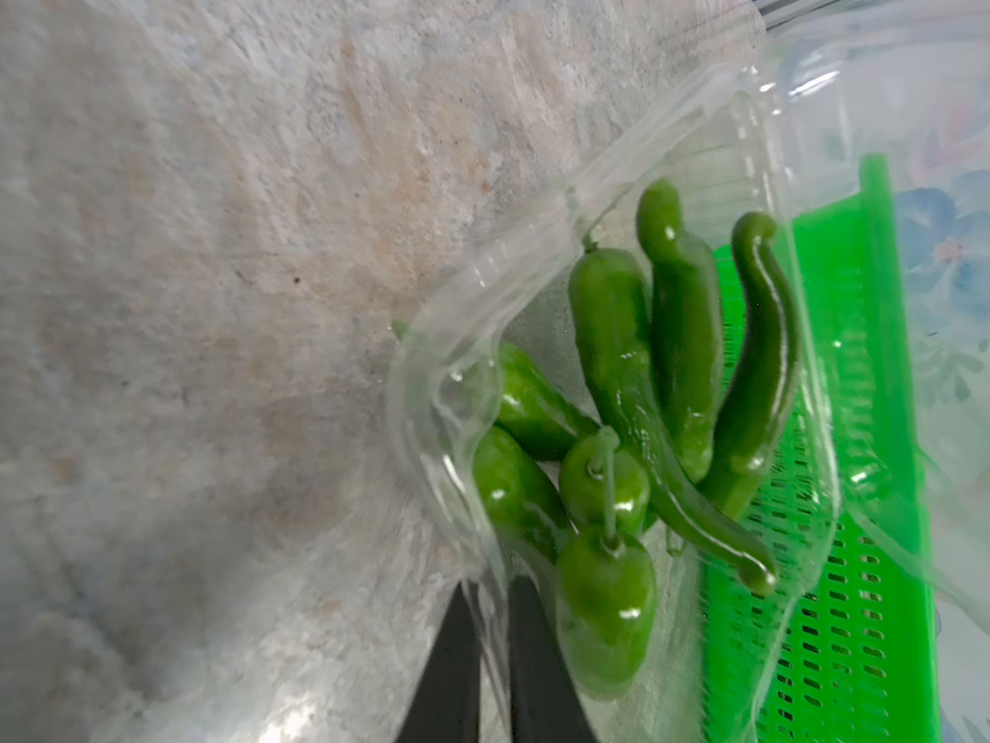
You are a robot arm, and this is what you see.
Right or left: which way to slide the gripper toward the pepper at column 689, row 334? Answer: Right.
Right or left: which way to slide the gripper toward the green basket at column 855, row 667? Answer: Right.
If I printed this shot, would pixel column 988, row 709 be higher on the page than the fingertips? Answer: No.
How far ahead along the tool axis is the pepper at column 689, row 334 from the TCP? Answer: 5.2 centimeters.
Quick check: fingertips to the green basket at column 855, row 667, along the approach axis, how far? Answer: 6.4 centimeters.
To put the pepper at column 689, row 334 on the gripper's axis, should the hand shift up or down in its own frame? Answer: Up.
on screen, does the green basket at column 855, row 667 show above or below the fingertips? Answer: Below.
